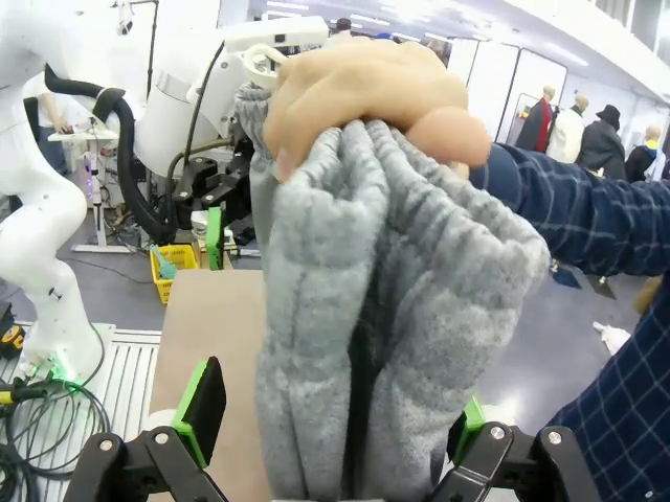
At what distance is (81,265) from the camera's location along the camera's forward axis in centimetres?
205.7

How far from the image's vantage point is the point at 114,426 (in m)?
0.607

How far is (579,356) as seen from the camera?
2.148 m

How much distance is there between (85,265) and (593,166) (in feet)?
13.355

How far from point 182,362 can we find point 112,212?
7.190 feet

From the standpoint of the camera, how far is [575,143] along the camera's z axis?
10.057 ft

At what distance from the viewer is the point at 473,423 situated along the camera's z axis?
9.8 centimetres

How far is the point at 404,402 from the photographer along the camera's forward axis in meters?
0.083

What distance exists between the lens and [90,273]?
6.609 ft

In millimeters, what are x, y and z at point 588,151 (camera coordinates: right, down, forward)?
(2315, -1001, 2839)

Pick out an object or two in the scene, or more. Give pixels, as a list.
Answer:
- grey training pants (397, 315)

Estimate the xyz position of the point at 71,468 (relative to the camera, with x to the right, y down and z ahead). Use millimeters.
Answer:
(-483, 380, 495)

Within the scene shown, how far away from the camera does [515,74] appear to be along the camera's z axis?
14.324 ft

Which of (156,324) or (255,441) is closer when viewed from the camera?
(255,441)

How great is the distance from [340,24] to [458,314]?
428.4 centimetres

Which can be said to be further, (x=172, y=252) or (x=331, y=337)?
(x=172, y=252)

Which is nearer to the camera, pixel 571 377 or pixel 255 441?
pixel 255 441

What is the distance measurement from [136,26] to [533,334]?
325.1 cm
